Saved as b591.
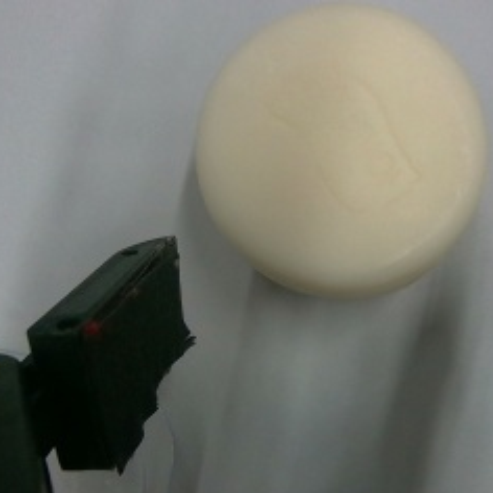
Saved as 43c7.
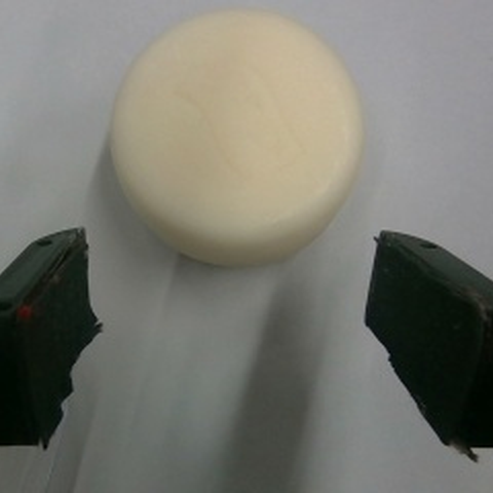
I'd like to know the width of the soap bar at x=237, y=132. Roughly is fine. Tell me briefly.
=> The estimated width of the soap bar at x=237, y=132 is 6 cm.
